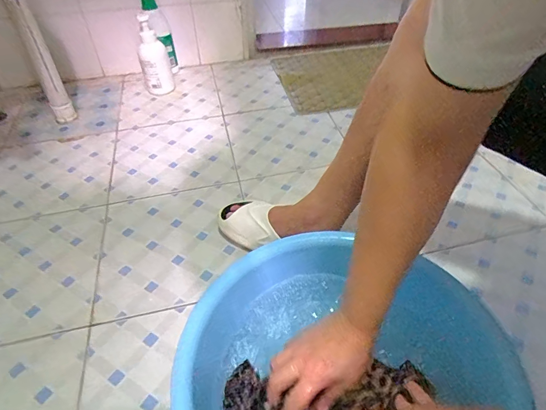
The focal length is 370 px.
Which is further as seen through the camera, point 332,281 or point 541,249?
point 541,249

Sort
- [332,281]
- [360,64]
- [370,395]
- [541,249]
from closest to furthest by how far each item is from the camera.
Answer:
[370,395], [332,281], [541,249], [360,64]

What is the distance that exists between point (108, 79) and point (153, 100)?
23.1cm

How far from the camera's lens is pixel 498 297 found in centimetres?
62.4

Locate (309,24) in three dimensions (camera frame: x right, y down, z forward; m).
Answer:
(0.223, -1.115, 2.260)

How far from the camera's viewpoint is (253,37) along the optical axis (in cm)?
133.3

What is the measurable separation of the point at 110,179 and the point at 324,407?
2.327ft

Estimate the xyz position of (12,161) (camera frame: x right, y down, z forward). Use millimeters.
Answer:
(-678, -114, 958)

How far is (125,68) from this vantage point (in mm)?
1302

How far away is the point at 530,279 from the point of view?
64.7cm

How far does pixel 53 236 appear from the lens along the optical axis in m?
0.758

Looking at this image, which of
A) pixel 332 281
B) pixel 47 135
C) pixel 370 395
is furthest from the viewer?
pixel 47 135

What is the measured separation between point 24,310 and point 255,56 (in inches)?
42.25

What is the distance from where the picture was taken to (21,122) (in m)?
1.056

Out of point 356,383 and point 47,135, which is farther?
point 47,135

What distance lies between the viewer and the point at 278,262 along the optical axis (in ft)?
1.772

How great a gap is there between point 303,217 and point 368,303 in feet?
0.783

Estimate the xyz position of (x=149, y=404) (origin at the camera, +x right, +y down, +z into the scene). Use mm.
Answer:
(-174, 279, 515)

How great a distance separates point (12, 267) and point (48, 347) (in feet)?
0.681

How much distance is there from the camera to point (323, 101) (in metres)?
1.105

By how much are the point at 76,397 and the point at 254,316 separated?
0.906 feet

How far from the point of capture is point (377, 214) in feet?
1.251
